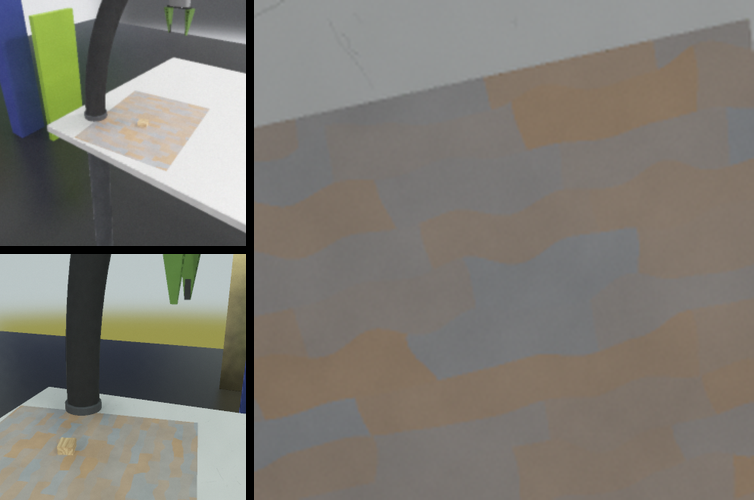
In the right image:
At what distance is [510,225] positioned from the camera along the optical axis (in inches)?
17.24

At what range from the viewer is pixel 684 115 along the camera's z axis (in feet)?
1.440

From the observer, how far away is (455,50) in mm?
421

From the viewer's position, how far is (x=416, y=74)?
16.55 inches

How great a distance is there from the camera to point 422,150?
1.399 feet
